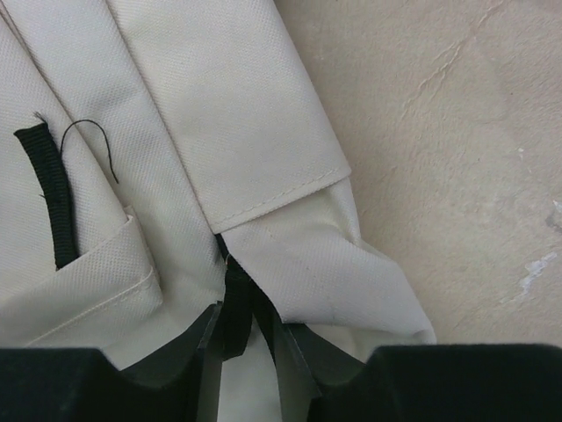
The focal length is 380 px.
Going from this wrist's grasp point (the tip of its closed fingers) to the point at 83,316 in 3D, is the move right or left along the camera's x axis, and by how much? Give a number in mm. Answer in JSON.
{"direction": "left", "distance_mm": 59}

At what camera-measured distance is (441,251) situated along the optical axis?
182 mm

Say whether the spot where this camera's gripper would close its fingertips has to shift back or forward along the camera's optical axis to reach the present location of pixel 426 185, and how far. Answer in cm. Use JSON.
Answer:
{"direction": "forward", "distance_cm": 3.7}

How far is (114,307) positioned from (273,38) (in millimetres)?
111

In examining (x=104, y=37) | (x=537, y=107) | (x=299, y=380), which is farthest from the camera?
(x=537, y=107)

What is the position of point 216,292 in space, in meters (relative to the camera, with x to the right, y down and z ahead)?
(-0.025, 0.031, 0.146)

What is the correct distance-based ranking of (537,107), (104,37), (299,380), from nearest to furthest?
(299,380) → (104,37) → (537,107)

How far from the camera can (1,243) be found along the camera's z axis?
136 millimetres

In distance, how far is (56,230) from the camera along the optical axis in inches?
4.96

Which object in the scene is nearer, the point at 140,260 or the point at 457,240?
the point at 140,260

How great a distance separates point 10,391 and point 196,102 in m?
0.12

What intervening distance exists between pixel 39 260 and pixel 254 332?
87mm

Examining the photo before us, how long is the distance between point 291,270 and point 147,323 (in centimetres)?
6.3

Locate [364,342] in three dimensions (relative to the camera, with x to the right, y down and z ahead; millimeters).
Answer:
(31, 49, 144)

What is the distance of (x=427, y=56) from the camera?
0.587ft

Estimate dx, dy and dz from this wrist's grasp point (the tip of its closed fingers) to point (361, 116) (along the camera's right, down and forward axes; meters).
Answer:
(0.051, -0.083, 0.042)

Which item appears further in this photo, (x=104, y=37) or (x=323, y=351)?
(x=104, y=37)

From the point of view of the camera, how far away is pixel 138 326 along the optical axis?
0.14m

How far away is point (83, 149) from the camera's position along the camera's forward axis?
127 mm

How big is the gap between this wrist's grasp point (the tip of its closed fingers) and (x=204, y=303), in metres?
0.02

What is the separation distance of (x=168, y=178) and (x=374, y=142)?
0.10 meters

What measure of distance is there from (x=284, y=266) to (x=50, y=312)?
0.278ft

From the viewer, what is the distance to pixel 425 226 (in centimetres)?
18.3

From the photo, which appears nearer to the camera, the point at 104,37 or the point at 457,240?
the point at 104,37

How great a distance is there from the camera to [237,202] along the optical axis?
0.444 ft

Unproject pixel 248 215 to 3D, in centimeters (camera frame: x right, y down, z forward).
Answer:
(-1.2, 0.2, 13.4)

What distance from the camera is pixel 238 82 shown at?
0.439 ft
